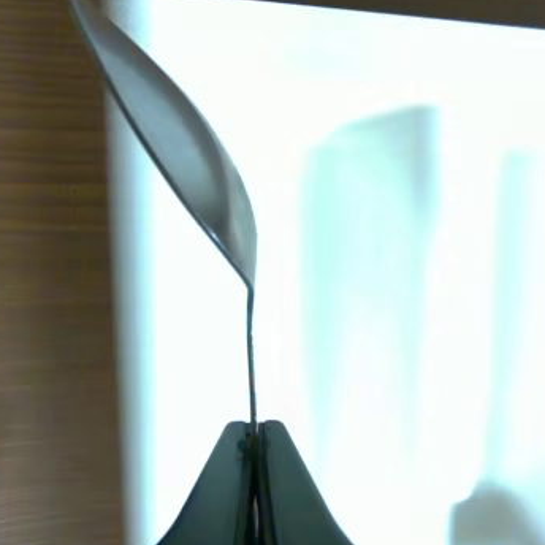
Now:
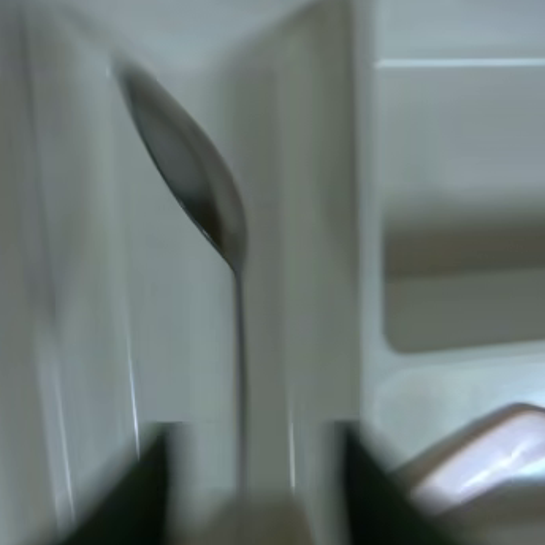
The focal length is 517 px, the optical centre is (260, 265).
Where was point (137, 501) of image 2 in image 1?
on the gripper
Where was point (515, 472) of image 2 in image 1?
out of view
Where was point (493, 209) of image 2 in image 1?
out of view
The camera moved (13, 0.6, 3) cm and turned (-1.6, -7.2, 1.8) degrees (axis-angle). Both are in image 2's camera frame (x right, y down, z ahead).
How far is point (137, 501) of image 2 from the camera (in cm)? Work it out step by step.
Same point in image 1: it moves with the camera, so can't triangulate
Estimated depth ≈ 7.2 cm
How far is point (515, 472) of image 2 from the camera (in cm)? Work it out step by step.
Same point in image 1: out of view, so can't triangulate
Estimated depth ≈ 19.6 cm
